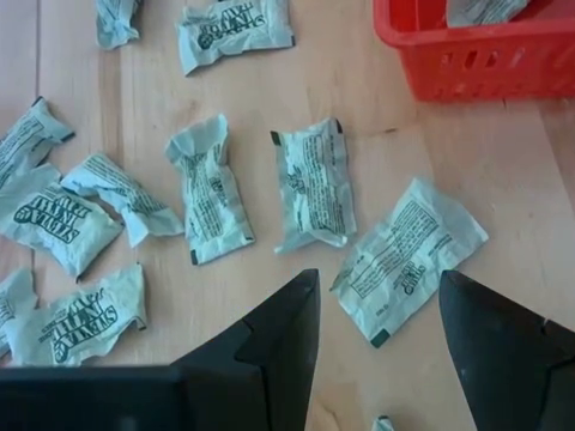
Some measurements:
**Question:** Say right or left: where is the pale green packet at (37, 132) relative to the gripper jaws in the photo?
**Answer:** left

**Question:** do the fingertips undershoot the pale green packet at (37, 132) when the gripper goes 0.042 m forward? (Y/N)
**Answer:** Y

